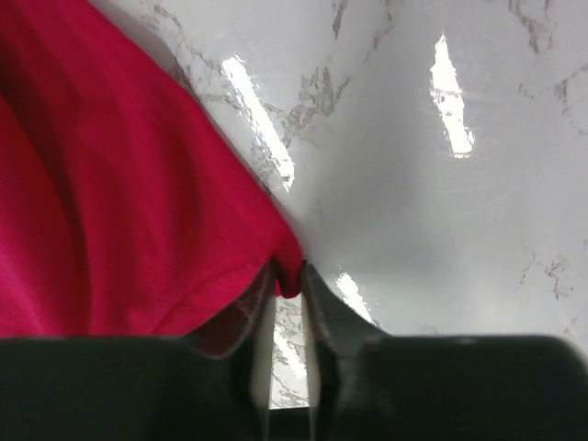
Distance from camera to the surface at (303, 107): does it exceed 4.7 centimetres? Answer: yep
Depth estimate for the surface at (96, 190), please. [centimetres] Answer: ~12.9 centimetres
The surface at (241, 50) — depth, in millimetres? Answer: ~108 millimetres
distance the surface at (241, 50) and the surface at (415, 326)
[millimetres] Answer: ~130 millimetres
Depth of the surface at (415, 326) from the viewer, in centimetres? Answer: ~15.7 centimetres
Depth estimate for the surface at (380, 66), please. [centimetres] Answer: ~10.3 centimetres
